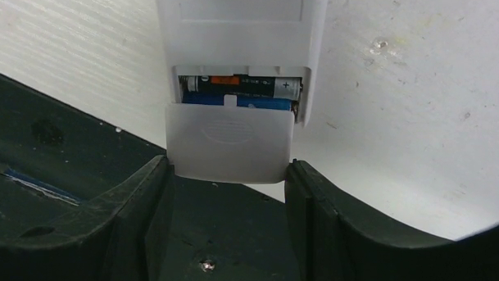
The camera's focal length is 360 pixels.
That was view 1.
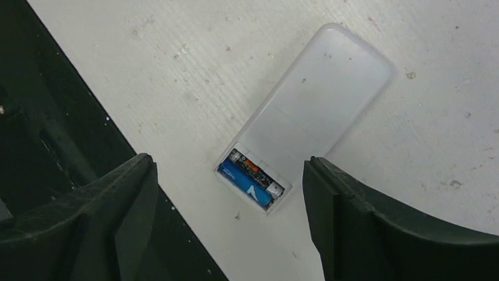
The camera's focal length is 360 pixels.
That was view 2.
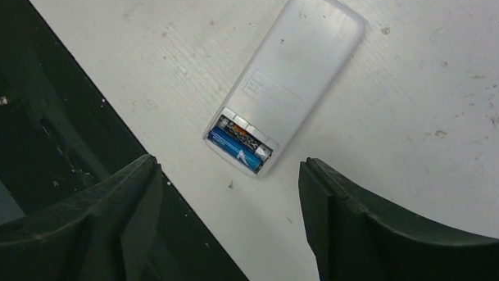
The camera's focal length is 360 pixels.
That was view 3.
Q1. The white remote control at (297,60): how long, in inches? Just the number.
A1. 5.1

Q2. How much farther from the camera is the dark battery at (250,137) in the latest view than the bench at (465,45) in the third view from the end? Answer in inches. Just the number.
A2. 4.7

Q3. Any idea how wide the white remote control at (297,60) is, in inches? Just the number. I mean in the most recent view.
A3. 2.1

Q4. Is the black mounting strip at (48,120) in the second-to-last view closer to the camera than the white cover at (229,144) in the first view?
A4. No.

